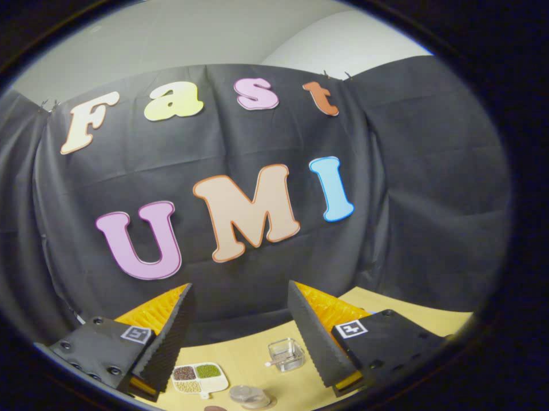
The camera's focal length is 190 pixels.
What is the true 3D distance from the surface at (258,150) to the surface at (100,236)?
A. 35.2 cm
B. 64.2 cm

B.

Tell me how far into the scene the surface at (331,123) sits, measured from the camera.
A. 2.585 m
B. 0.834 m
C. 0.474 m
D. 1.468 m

B.

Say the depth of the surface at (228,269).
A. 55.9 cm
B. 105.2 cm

A.

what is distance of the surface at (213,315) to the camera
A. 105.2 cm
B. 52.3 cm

B.

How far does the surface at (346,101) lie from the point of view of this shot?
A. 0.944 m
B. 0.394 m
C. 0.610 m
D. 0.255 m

A.

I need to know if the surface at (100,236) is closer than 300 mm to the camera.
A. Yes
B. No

B.

